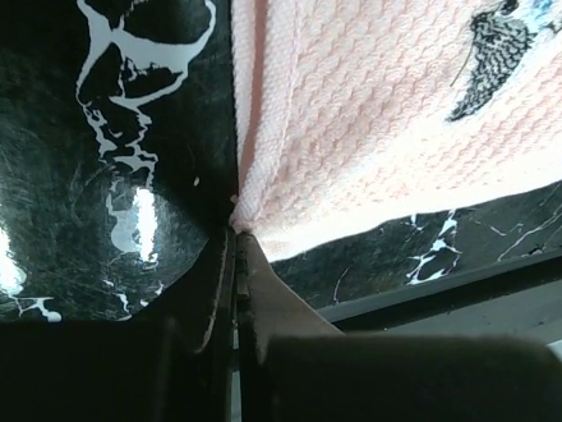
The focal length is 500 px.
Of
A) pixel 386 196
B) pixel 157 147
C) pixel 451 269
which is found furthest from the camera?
pixel 451 269

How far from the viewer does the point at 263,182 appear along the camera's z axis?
0.136 m

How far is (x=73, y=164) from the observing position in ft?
0.359

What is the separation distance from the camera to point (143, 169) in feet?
0.391

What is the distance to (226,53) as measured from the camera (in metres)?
0.103

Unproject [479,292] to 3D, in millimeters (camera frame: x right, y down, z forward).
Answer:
(109, 44, 287)

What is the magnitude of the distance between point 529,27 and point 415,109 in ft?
0.113

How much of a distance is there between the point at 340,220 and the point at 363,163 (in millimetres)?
27

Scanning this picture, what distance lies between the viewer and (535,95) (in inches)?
5.84

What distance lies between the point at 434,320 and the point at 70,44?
24.9 centimetres

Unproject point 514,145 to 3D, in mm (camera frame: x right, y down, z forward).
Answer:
(74, -21, 163)

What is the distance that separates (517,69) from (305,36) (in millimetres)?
67

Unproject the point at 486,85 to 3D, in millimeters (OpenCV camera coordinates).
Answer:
(56, -34, 138)

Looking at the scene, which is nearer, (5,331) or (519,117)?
(5,331)

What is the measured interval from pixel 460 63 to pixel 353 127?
0.032 m

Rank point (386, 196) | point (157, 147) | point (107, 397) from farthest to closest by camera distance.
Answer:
point (386, 196) > point (157, 147) > point (107, 397)

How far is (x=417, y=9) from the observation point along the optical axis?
0.367 feet

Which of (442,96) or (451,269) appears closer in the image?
(442,96)

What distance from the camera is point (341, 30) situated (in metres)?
0.109

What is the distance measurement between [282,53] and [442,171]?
0.077 metres

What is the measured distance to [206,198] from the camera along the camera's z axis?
5.37 inches

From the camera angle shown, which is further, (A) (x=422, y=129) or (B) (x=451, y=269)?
(B) (x=451, y=269)

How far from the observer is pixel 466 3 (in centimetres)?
11.6
